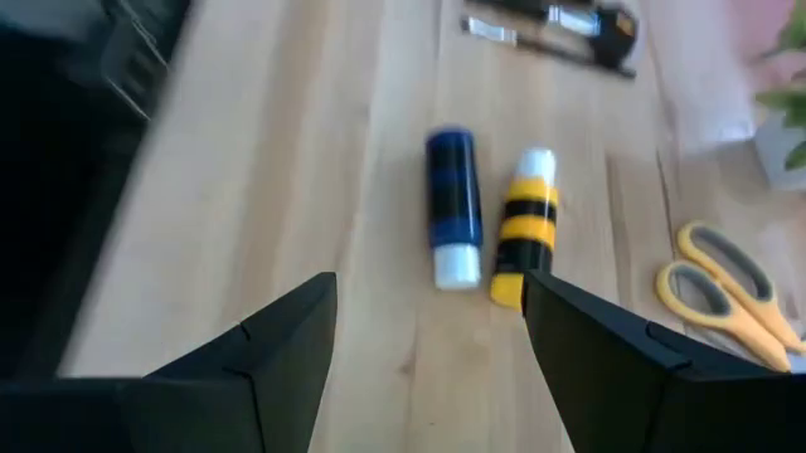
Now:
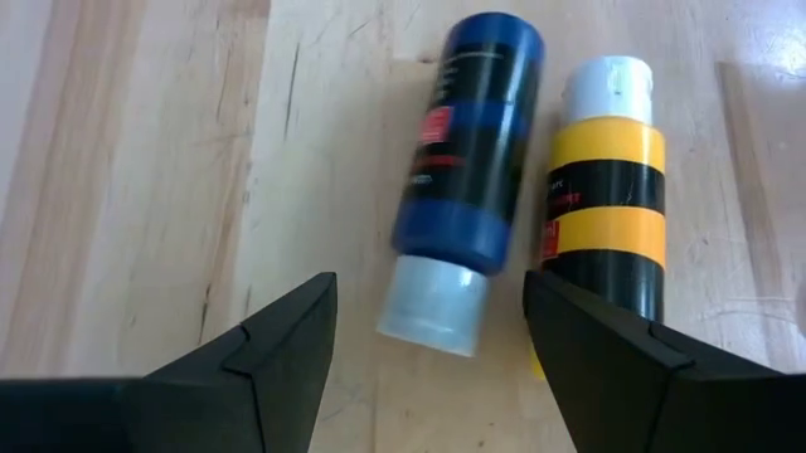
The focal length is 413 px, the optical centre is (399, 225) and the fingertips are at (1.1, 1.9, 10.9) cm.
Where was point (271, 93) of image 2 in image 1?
[369, 165]
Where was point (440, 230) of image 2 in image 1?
[450, 230]
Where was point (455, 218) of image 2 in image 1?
[456, 224]
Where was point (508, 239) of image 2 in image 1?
[482, 231]
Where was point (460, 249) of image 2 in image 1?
[459, 237]
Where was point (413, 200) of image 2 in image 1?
[436, 218]
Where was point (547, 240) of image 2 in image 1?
[500, 235]
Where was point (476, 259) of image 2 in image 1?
[467, 242]
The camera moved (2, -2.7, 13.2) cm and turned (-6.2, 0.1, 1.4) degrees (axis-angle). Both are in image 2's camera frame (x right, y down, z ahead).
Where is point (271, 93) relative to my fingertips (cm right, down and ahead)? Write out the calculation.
Match in image 1: (369, 165)
Lens distortion: small
Without the rotation = (369, 165) rotated by (6.2, -0.1, -1.4) degrees = (366, 119)
Shift in x = 366 − 271 = 95 px
Pixels from centre = 366 − 399 = -33 px
Depth = (focal length × move right − pixels from centre × move ahead) ÷ shift = (413 × 2 − (-33) × 13.2) ÷ 95 = (826 − (-435.6)) ÷ 95 = 1261.6 ÷ 95 = 13.3 cm
Right of the camera = (x − centre x) × depth ÷ focal length = (271 − 399) × 13.3 ÷ 413 = -4.1 cm
Down from the camera = (y − centre y) × depth ÷ focal length = (93 − 225) × 13.3 ÷ 413 = -4.3 cm
Offset = (right, down, depth) − fingertips = (-4.1, -4.3, 13.3) − (1.1, 1.9, 10.9) = (-5.2, -6.2, 2.4) cm
Between the fingers? no
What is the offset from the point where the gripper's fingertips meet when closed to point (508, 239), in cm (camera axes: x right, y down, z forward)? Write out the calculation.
Match in image 1: (482, 231)
Lens distortion: small
Without the rotation = (482, 231) rotated by (6.2, -0.1, -1.4) degrees = (481, 184)
Shift in y = 184 − 239 = -55 px
Pixels from centre = 184 − 225 = -41 px
Depth = (focal length × move down − pixels from centre × move ahead) ÷ shift = (413 × (-2.7) − (-41) × 13.2) ÷ (-55) = (-1115.1 − (-541.2)) ÷ (-55) = -573.9 ÷ (-55) = 10.4 cm
Right of the camera = (x − centre x) × depth ÷ focal length = (508 − 399) × 10.4 ÷ 413 = 2.7 cm
Down from the camera = (y − centre y) × depth ÷ focal length = (239 − 225) × 10.4 ÷ 413 = 0.4 cm
Offset = (right, down, depth) − fingertips = (2.7, 0.4, 10.4) − (1.1, 1.9, 10.9) = (1.6, -1.5, -0.5) cm
Between the fingers? maybe
